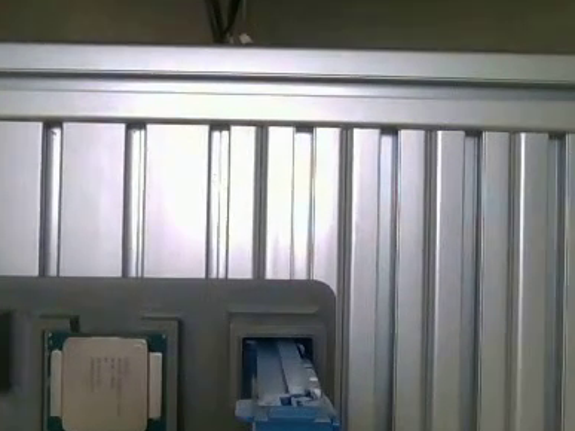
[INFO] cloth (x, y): no cloth in this image
[INFO] pixel of the small square processor chip: (106,385)
